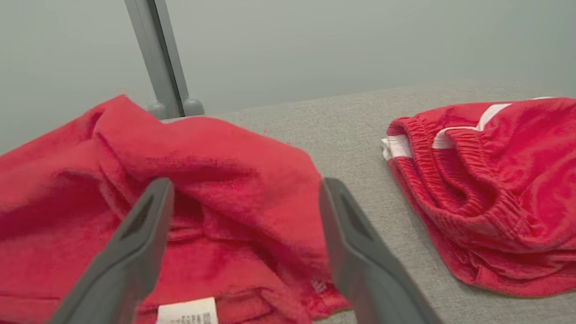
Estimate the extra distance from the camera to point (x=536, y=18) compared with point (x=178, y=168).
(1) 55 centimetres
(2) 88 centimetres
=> 1
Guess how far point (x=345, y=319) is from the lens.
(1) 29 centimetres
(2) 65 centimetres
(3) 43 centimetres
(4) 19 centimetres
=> 4
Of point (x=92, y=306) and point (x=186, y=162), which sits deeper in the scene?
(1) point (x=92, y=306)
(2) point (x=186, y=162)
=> 2
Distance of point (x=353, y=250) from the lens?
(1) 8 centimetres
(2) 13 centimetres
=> 1
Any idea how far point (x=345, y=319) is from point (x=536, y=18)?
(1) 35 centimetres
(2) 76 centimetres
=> 2
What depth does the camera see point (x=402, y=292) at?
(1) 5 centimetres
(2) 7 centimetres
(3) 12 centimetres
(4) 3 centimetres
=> 2
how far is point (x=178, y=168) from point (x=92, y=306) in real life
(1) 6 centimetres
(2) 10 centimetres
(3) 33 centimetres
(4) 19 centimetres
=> 2
